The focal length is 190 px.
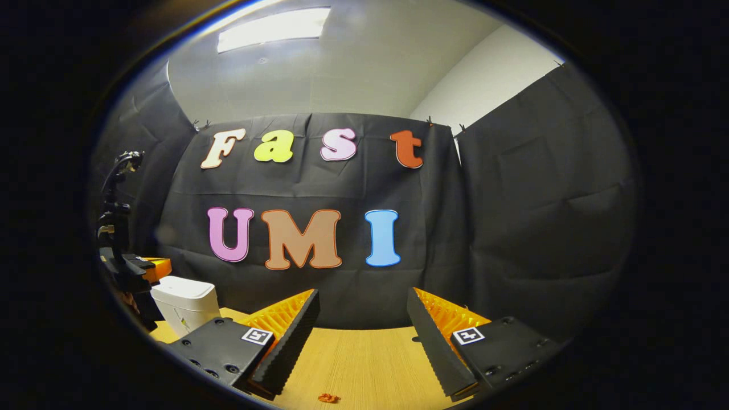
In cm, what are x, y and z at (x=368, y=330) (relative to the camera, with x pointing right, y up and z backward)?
(4.9, -55.8, -72.2)

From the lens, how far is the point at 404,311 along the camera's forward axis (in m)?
0.738

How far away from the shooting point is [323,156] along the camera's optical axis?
882 millimetres

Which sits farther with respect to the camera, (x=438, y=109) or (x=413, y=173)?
(x=438, y=109)

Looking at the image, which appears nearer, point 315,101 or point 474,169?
point 474,169

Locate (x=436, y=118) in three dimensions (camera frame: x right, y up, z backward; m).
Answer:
(0.706, 1.060, -1.326)

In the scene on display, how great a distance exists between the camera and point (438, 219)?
813 millimetres

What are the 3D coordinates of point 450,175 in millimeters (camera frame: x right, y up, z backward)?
(478, 277, -850)

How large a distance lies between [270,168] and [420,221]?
0.788 meters

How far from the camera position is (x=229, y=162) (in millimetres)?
818

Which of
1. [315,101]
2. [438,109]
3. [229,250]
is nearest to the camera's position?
[229,250]

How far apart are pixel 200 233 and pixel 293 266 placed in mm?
555

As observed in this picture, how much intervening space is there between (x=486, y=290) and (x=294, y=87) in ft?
8.132

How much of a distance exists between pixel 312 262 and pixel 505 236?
2.765 feet

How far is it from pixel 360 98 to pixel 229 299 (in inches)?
96.70

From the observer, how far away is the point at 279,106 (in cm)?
169.2

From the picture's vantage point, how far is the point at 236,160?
83.3 centimetres

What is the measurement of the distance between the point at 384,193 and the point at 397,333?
72.6 cm

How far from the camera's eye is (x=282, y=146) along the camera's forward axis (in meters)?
0.881

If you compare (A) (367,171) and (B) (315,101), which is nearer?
(A) (367,171)

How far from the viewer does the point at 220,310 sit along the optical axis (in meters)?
0.668

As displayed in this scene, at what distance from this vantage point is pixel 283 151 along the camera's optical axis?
0.876 meters

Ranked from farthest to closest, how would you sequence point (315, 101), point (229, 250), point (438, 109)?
point (315, 101) > point (438, 109) > point (229, 250)
